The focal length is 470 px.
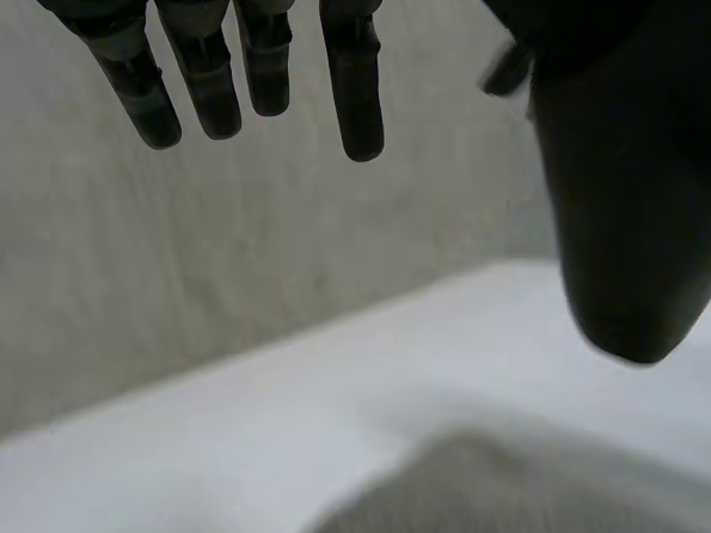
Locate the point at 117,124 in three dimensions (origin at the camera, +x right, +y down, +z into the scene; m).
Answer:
(-0.285, -0.170, 0.557)

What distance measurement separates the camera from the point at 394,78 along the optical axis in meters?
0.777

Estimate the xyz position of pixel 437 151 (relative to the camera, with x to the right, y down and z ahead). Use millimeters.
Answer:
(149, -209, 845)

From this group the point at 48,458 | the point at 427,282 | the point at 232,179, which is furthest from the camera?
the point at 427,282

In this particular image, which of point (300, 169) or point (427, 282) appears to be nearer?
point (300, 169)

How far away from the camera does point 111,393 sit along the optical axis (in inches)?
22.87

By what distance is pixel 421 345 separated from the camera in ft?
2.022

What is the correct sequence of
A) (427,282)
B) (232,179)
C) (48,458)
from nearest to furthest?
(48,458), (232,179), (427,282)

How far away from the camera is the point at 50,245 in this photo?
0.531 metres

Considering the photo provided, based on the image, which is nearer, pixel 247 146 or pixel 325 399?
pixel 325 399

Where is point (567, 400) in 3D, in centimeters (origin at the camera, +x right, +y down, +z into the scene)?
(20.9, 13.3, 46.1)

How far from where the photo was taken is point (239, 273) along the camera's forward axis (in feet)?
2.164

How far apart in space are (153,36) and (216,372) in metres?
0.429

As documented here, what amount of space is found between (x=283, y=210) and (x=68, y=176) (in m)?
0.273

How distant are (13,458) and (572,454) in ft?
1.786

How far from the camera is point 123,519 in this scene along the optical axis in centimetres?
37.5

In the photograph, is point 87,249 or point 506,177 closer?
point 87,249

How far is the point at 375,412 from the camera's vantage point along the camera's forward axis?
47.4cm

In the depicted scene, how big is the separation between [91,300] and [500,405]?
479mm

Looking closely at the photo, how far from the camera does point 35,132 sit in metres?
0.513

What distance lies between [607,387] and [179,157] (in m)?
0.567

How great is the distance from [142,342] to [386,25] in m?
0.607

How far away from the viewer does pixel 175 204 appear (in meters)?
0.603
